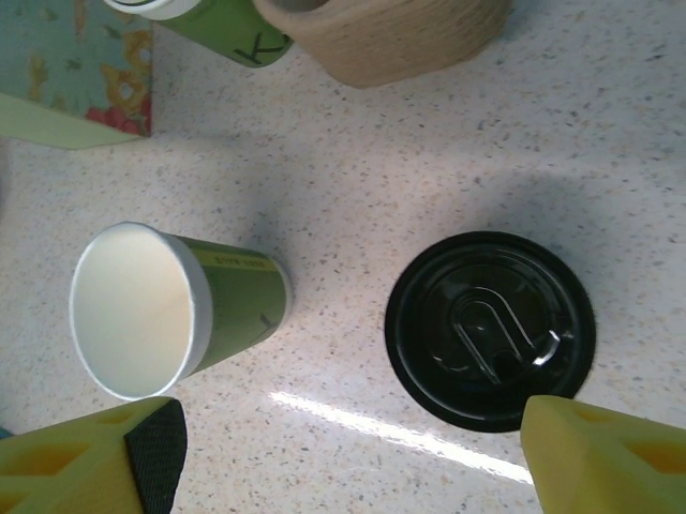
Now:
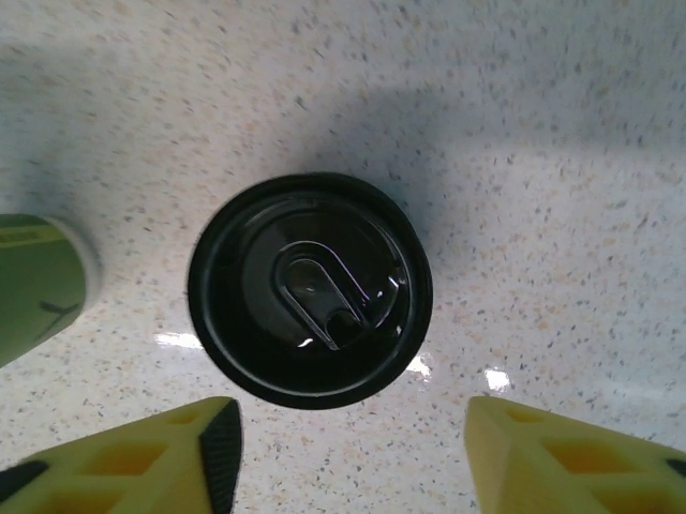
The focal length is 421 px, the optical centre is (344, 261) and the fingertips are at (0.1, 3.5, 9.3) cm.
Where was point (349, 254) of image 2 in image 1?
[518, 303]
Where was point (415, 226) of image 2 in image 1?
[583, 284]
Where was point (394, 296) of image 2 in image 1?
[555, 345]
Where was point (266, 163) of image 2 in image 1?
[443, 227]
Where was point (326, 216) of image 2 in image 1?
[502, 268]
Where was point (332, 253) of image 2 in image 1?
[503, 300]
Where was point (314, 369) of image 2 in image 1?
[479, 398]
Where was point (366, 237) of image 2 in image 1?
[534, 289]
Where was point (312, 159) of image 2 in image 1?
[483, 226]
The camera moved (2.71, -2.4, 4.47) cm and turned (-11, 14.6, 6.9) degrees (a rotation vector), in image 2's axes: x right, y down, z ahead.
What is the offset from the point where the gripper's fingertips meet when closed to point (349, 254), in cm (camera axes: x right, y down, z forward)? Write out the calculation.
Same point in image 1: (518, 303)
Lens distortion: small
Corrected for the turn = (518, 303) rotated by (11, -14.6, -6.9) degrees = (401, 208)
Parallax in x = 401 - 349 = 52 px
Pixels from centre = 401 - 344 = 57 px
Depth = (focal length * move right - pixels from centre * move ahead) / parallax = (421 * 2.71 - 57 * 4.47) / 52 = (1140.91 - 254.79) / 52 = 886.12 / 52 = 17.0 cm
Right of the camera = (x - centre x) * depth / focal length = (349 - 344) * 17.0 / 421 = 0.2 cm
Down from the camera = (y - centre y) * depth / focal length = (254 - 261) * 17.0 / 421 = -0.3 cm
Offset = (right, down, depth) - fingertips = (0.2, -0.3, 17.0) - (0.1, 3.5, 9.3) = (0.1, -3.8, 7.7) cm
Between the fingers? no
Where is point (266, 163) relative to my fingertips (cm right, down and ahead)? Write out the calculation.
Same point in image 1: (443, 227)
Lens distortion: small
Corrected for the turn = (443, 227) rotated by (11, -14.6, -6.9) degrees = (326, 140)
Parallax in x = 326 - 266 = 60 px
Pixels from centre = 326 - 344 = -18 px
Depth = (focal length * move right - pixels from centre * move ahead) / parallax = (421 * 2.71 - (-18) * 4.47) / 60 = (1140.91 - (-80.46)) / 60 = 1221.37 / 60 = 20.4 cm
Right of the camera = (x - centre x) * depth / focal length = (266 - 344) * 20.4 / 421 = -3.8 cm
Down from the camera = (y - centre y) * depth / focal length = (163 - 261) * 20.4 / 421 = -4.7 cm
Offset = (right, down, depth) - fingertips = (-3.8, -4.7, 20.4) - (0.1, 3.5, 9.3) = (-3.9, -8.2, 11.1) cm
Between the fingers? no
